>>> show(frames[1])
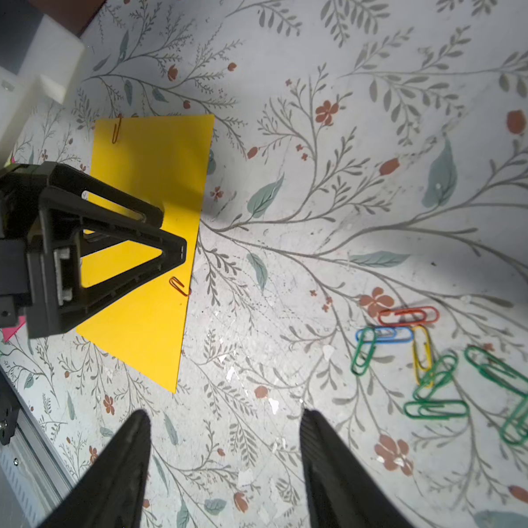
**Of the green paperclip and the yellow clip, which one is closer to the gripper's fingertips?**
The yellow clip.

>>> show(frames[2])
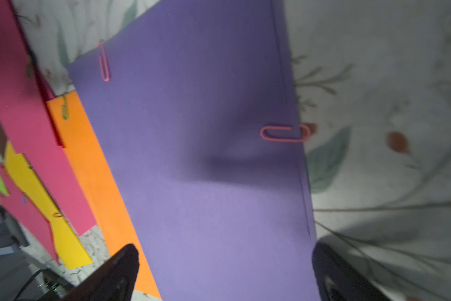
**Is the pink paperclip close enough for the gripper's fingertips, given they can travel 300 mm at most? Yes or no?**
Yes.

